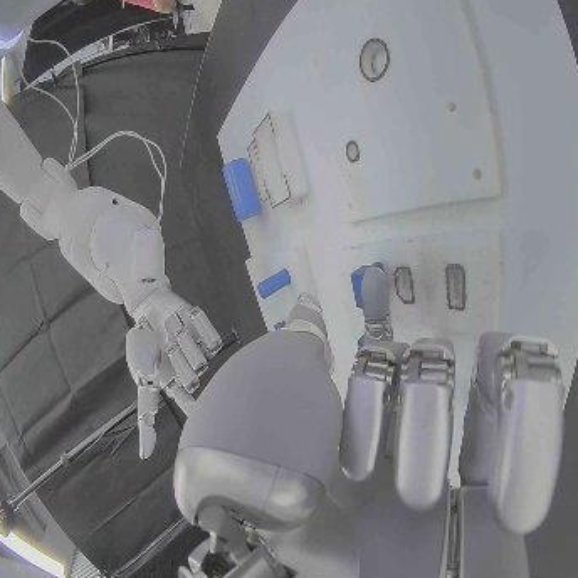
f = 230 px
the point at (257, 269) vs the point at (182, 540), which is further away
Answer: the point at (182, 540)
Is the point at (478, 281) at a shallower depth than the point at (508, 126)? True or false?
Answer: false
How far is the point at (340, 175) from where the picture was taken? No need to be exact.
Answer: 6 inches
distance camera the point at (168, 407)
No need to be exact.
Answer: 37 inches
